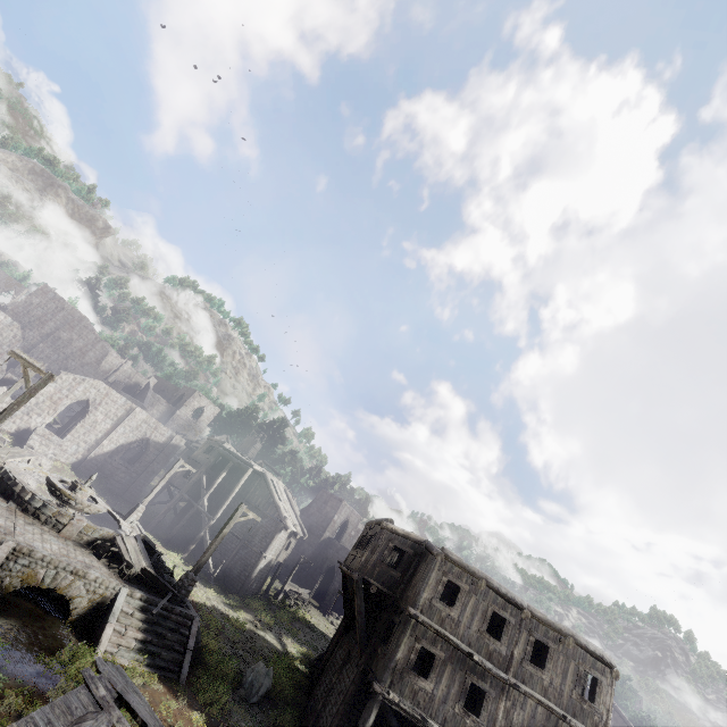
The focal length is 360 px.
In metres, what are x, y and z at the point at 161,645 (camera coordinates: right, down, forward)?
(-8.00, 11.20, 14.42)

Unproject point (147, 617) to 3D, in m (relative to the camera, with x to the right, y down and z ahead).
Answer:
(-8.56, 10.05, 14.38)

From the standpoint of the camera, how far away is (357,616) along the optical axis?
16.8m

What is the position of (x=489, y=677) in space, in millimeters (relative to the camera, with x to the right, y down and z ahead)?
(5155, 12900, 14930)

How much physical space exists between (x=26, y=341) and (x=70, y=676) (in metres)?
50.4

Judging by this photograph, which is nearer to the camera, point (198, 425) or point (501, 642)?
point (501, 642)

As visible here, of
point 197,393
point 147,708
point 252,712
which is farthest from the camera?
point 197,393

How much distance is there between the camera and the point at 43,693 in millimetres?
9703

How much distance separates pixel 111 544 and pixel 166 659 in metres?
6.02

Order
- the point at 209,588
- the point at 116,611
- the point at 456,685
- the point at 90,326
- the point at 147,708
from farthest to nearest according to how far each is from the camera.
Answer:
the point at 90,326 → the point at 209,588 → the point at 456,685 → the point at 116,611 → the point at 147,708

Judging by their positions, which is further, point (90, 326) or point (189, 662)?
point (90, 326)

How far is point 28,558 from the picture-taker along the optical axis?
1224cm

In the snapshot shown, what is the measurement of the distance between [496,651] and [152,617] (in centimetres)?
1428

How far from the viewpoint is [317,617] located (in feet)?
123

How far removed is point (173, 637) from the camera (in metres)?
14.9

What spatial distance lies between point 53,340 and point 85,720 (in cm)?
5715

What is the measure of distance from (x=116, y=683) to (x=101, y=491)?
34090 millimetres

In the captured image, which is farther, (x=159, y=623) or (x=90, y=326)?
(x=90, y=326)

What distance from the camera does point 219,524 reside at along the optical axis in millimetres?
34250

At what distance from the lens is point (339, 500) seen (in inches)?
1861

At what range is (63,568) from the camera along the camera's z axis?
1286cm

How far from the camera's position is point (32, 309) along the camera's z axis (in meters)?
46.3

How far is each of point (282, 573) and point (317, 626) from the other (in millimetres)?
8694
